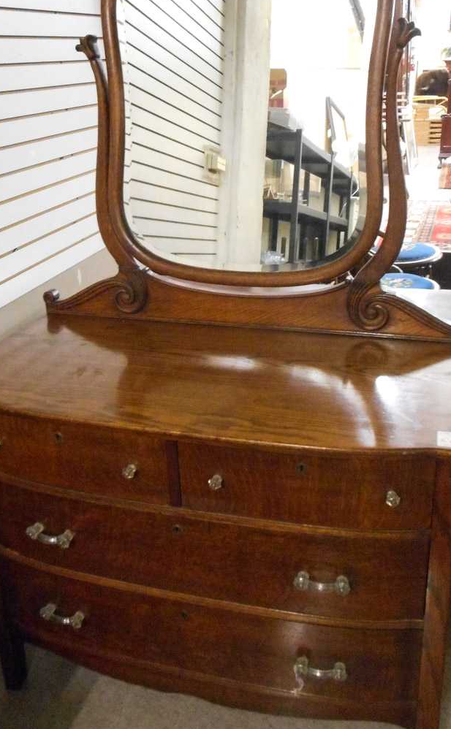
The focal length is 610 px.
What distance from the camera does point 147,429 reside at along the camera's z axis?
105 centimetres

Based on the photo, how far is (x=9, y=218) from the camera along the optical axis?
5.44 ft

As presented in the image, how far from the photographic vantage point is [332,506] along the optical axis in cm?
108

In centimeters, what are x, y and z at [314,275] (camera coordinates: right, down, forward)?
(20, -20, 135)

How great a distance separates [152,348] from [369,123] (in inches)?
26.3

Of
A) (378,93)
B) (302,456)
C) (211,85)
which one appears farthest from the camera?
(211,85)

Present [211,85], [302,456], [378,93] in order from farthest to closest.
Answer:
[211,85] → [378,93] → [302,456]

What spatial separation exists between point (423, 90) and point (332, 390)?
963 centimetres

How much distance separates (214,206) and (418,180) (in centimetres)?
627

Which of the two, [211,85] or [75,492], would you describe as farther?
[211,85]

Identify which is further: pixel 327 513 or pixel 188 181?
pixel 188 181

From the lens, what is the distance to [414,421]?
104cm

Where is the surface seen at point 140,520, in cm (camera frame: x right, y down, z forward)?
(-17, 31, 120)

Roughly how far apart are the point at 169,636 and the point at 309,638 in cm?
30

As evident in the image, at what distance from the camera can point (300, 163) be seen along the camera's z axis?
4.53ft

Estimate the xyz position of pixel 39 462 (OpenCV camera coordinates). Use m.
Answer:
(-0.37, 0.19, 1.21)

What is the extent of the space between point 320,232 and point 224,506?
652mm

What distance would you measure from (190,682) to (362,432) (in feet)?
2.46

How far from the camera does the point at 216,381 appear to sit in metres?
1.20

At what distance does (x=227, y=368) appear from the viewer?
1.26 m

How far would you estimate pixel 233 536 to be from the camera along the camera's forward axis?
1159 mm

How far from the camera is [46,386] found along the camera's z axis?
1.20 meters

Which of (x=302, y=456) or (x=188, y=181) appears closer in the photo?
(x=302, y=456)
